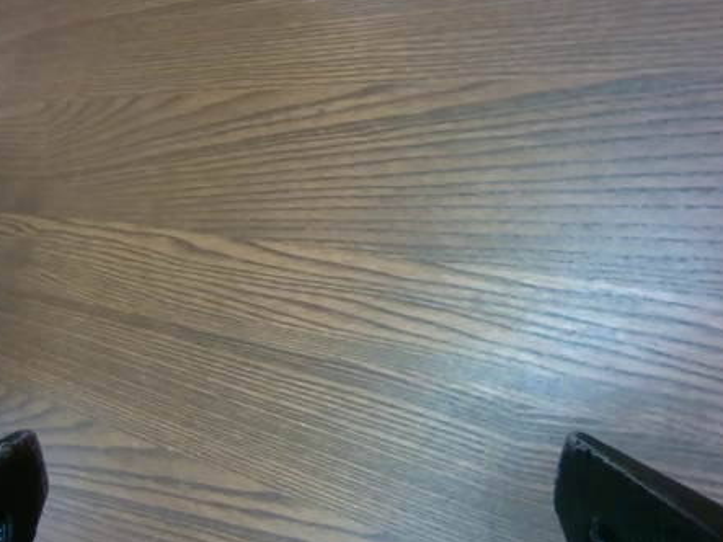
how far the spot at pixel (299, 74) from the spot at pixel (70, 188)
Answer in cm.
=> 24.7
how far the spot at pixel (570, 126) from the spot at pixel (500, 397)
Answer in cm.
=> 16.1
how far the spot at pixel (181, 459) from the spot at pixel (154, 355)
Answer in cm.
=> 8.2
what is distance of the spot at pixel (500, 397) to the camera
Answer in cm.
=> 30.6
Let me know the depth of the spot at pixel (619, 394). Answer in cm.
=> 28.7
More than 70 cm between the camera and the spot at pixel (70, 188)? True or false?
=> False.
